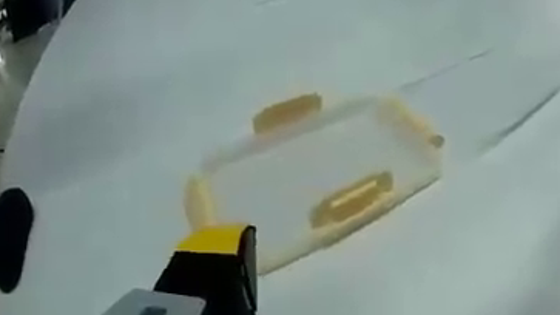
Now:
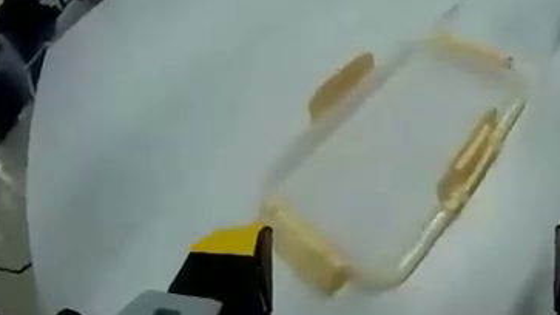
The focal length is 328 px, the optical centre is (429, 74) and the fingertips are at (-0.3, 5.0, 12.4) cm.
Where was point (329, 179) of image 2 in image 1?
[246, 182]
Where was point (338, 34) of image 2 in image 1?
[325, 71]
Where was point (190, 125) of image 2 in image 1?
[170, 104]
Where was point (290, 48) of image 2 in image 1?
[273, 71]
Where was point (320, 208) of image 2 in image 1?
[231, 200]
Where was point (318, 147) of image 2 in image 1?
[251, 156]
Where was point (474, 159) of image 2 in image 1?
[353, 205]
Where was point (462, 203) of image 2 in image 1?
[334, 236]
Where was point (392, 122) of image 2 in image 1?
[314, 157]
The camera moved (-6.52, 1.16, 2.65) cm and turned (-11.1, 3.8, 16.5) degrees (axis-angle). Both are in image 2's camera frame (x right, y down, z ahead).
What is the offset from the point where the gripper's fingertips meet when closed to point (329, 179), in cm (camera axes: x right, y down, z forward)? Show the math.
In image 1: (246, 182)
Lens distortion: too large to triangulate
Depth by eye ≈ 18.8 cm
Right of the camera ≈ -6.1 cm
Down from the camera ≈ 6.5 cm
Offset = (right, down, depth) − fingertips = (-6.1, 6.5, 18.8) − (-0.3, 5.0, 12.4) = (-5.8, 1.5, 6.4) cm
Is that point where the fingertips would close? no
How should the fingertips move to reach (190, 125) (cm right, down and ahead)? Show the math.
In image 1: (170, 104)
Lens distortion: too large to triangulate
Depth by eye ≈ 22.5 cm
Right of the camera ≈ -20.6 cm
Down from the camera ≈ 4.4 cm
Offset = (right, down, depth) − fingertips = (-20.6, 4.4, 22.5) − (-0.3, 5.0, 12.4) = (-20.3, -0.6, 10.1) cm
Is that point where the fingertips would close? no
